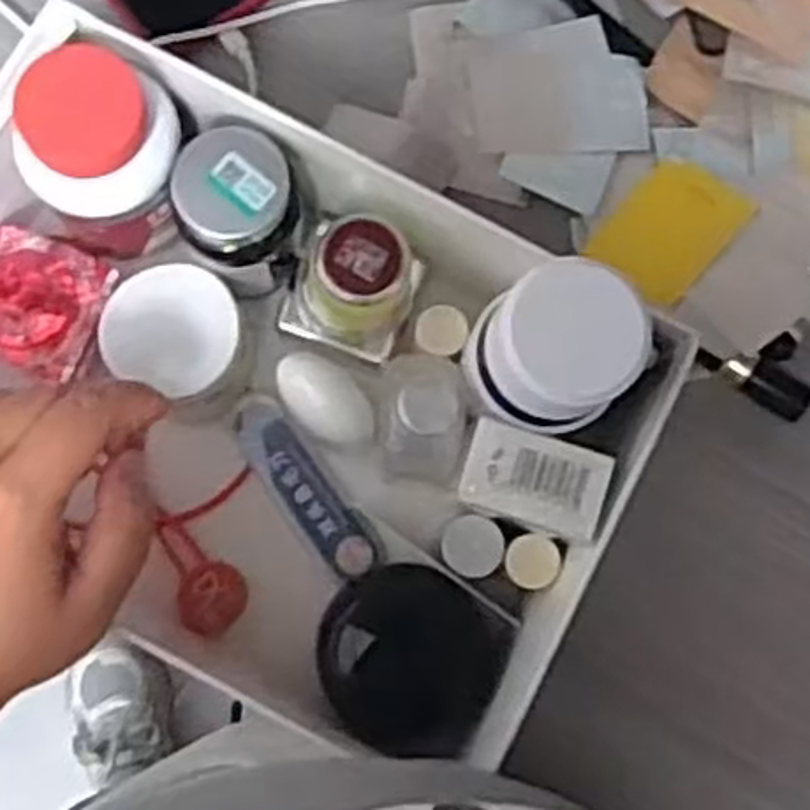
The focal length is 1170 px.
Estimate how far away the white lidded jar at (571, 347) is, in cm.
42.1
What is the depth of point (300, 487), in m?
0.536
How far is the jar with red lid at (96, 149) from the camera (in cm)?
51.1
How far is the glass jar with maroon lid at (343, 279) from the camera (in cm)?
51.7
